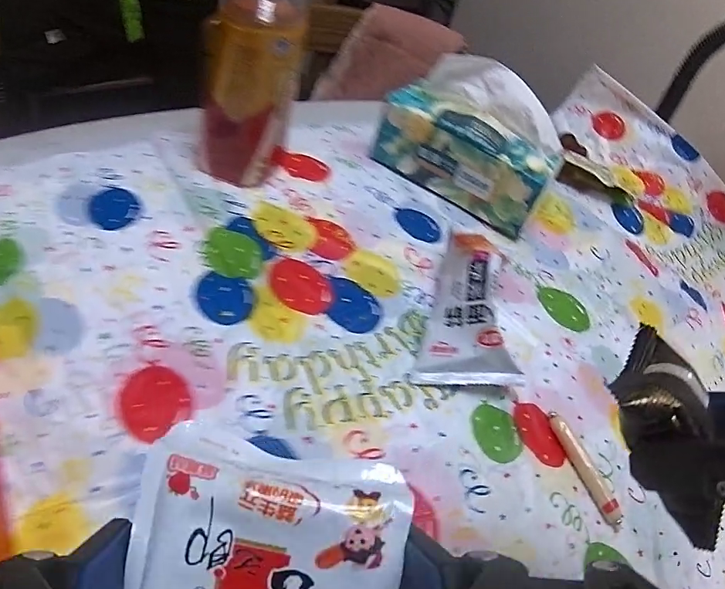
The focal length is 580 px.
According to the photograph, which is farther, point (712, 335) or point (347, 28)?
point (347, 28)

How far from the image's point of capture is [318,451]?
30.7 cm

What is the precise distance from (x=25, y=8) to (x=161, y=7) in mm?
427

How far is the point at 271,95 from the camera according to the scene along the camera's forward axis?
0.41m

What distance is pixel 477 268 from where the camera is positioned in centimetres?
38.6

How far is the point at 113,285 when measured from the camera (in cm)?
35.2

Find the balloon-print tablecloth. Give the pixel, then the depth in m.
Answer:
(138, 255), 0.377 m

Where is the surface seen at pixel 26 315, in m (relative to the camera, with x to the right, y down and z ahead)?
(-0.207, 0.007, 0.316)

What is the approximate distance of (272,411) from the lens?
0.32 m

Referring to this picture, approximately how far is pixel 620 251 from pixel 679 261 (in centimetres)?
13.0

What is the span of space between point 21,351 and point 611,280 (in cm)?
49.6

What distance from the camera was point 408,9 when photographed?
3290 millimetres

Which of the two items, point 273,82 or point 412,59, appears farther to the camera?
point 412,59

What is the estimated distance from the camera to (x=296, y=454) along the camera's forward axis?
0.30m

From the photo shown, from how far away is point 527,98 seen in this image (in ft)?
1.62

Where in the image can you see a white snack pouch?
(269, 556)

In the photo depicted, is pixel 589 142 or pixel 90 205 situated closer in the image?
pixel 90 205

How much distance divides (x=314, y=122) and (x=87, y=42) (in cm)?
137.3

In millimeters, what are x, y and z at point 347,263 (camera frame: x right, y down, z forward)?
(-11, -23, 427)
